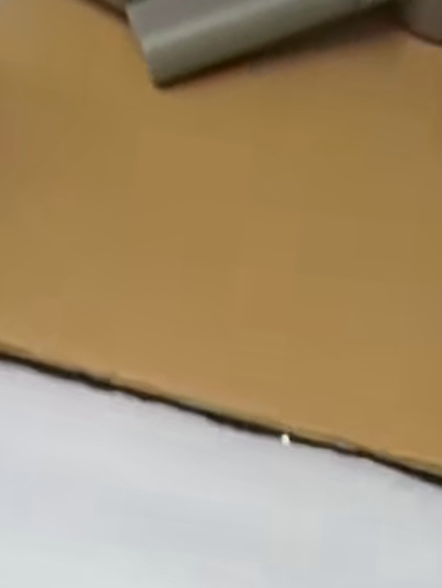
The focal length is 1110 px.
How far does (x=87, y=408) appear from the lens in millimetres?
369

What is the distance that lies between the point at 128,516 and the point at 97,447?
0.089 ft

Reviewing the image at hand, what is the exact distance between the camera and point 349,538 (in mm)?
340

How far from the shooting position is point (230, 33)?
43.6 cm

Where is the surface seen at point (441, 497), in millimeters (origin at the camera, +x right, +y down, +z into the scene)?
(71, 65, 351)

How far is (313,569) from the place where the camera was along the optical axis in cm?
33.4

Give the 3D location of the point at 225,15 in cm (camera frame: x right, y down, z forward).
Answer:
(0.2, -10.3, 43.3)

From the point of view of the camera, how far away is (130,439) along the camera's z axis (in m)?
0.36

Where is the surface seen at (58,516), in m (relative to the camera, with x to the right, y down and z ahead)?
(-0.052, 0.070, 0.347)

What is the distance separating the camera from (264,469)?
35.5cm

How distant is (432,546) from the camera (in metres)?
0.34

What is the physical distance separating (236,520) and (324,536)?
1.11 inches

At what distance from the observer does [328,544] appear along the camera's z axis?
1.110 feet

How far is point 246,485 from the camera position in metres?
0.35
